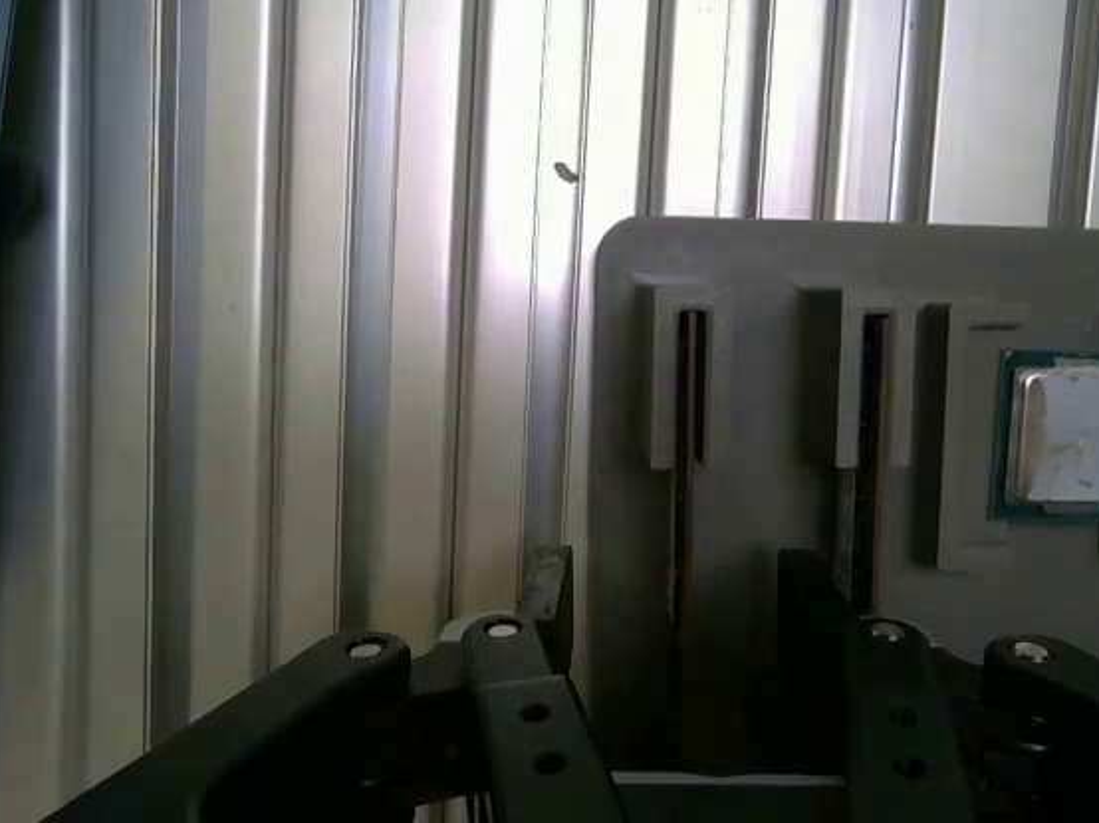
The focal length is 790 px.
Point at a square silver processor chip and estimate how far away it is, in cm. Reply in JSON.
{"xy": [1080, 411], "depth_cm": 16.6}
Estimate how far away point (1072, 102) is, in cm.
18.1
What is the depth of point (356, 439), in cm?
17.1
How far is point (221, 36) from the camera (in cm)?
16.1
